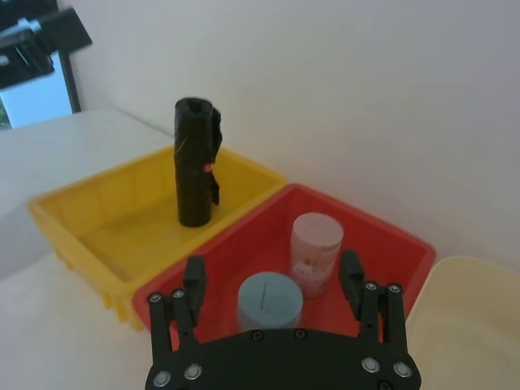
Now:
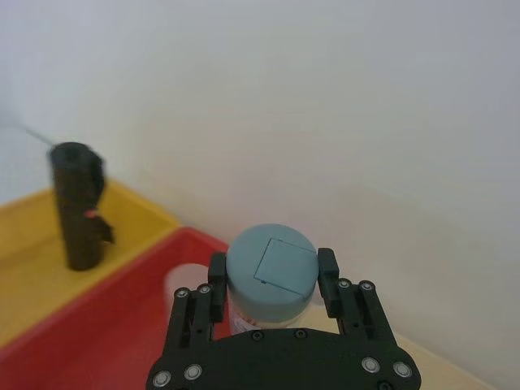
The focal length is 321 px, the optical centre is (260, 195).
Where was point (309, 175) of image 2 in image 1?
[431, 123]
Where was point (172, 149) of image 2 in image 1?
[272, 111]
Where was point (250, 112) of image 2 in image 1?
[364, 61]
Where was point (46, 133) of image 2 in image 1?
[140, 113]
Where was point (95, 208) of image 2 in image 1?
[213, 161]
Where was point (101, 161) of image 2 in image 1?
[219, 116]
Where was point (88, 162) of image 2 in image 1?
[210, 114]
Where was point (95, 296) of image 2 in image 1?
[225, 241]
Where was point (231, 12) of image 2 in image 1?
out of view
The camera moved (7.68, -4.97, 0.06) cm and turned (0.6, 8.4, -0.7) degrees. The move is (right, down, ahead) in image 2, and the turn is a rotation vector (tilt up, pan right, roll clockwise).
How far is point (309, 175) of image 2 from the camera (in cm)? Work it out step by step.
Match in image 1: (431, 123)
Lens distortion: small
Without the rotation = (431, 123) rotated by (-0.6, -8.4, 0.7) degrees = (375, 133)
Shift in x = 375 - 309 = 66 px
Pixels from centre = 375 - 260 = 115 px
Depth = (focal length · move right - pixels from centre · move ahead) / shift = (321 · 7.68 - 115 · 0.06) / 66 = (2465.28 - 6.9) / 66 = 2458.38 / 66 = 37.2 cm
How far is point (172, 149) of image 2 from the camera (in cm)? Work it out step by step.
Match in image 1: (272, 111)
Lens distortion: small
Without the rotation = (272, 111) rotated by (-0.6, -8.4, 0.7) degrees = (226, 114)
Shift in x = 226 - 172 = 54 px
Pixels from centre = 226 - 260 = -34 px
Depth = (focal length · move right - pixels from centre · move ahead) / shift = (321 · 7.68 - (-34) · 0.06) / 54 = (2465.28 - (-2.04)) / 54 = 2467.32 / 54 = 45.7 cm
